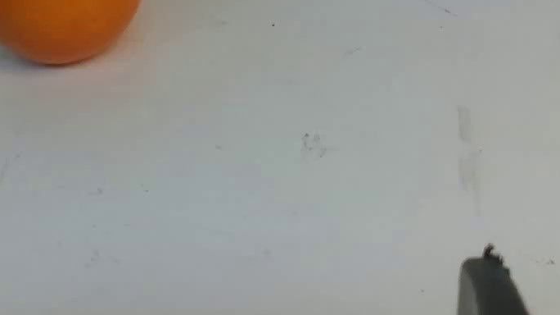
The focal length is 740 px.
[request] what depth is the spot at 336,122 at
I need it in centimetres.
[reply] 34.1 centimetres.
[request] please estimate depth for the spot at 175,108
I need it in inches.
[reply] 13.9 inches.
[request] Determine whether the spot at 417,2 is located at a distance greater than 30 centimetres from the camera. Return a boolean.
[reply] True
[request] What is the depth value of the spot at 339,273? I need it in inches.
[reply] 11.1 inches.
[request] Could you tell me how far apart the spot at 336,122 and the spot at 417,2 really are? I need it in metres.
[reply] 0.108 metres.
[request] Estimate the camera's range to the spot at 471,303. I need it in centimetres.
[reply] 9.8 centimetres.
